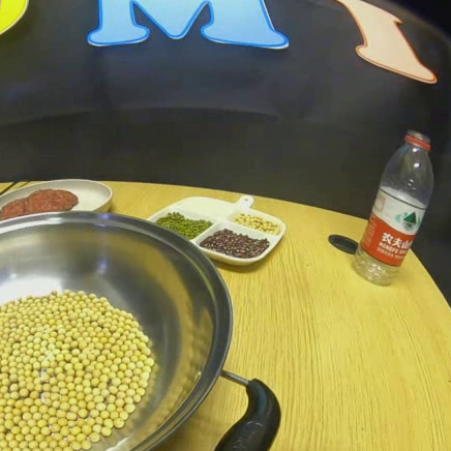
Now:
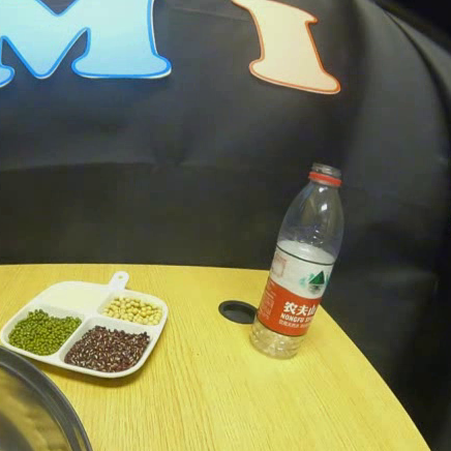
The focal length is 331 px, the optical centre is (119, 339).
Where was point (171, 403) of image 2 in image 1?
[282, 293]
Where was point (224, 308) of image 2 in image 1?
[332, 240]
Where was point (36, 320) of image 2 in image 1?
[174, 219]
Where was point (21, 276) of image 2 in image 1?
[157, 191]
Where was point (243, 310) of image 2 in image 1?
[348, 244]
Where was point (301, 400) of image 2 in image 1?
[387, 316]
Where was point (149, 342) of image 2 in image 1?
[269, 245]
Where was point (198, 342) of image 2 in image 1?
[308, 256]
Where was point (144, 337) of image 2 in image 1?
[264, 242]
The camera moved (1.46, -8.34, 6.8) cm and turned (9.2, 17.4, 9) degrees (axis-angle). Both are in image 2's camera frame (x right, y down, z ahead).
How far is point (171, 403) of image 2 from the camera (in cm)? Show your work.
Same point in image 1: (282, 293)
Lens distortion: too large to triangulate
Estimated depth ≈ 28.6 cm
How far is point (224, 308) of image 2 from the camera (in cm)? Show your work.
Same point in image 1: (332, 240)
Lens distortion: too large to triangulate
Estimated depth ≈ 42.8 cm
